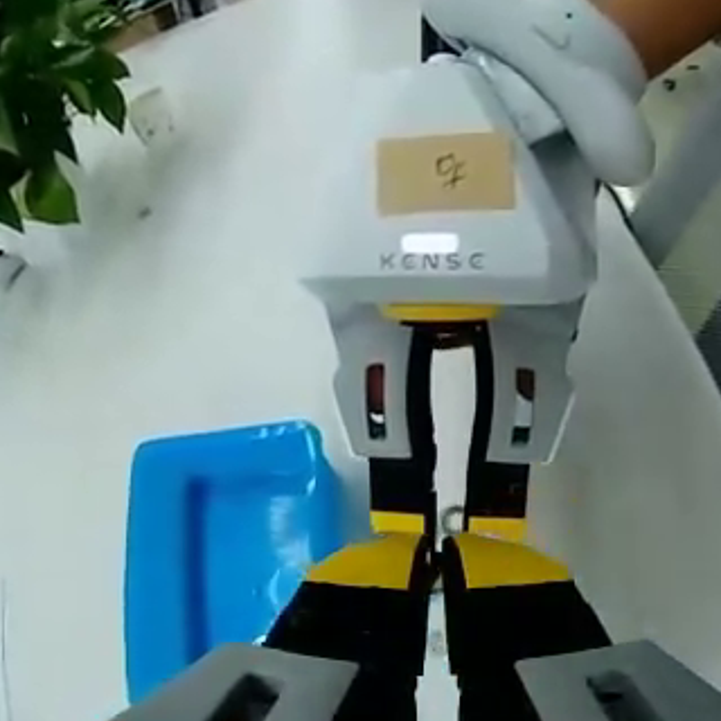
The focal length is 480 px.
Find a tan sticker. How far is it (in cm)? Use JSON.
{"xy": [447, 172], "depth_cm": 8.4}
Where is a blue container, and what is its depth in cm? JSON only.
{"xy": [235, 510], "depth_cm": 26.2}
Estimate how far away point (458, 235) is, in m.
0.083
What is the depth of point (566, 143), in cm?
9.5
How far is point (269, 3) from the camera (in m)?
1.095
